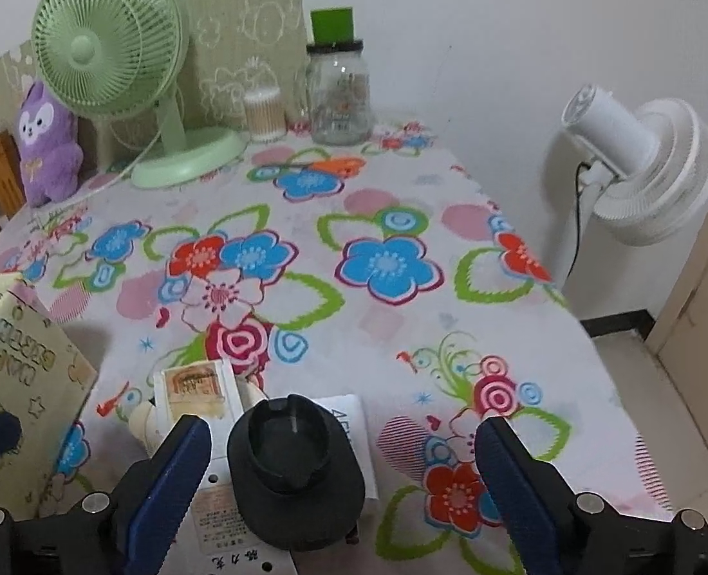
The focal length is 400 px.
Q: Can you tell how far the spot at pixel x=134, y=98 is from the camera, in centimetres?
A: 36.7 centimetres
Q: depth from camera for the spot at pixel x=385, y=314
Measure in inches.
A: 10.4 inches
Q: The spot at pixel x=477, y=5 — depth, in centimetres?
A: 49.7 centimetres
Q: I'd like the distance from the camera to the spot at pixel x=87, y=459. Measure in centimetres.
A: 18.4 centimetres
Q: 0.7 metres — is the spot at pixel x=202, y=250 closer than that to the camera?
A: Yep
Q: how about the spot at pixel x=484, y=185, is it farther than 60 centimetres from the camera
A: Yep
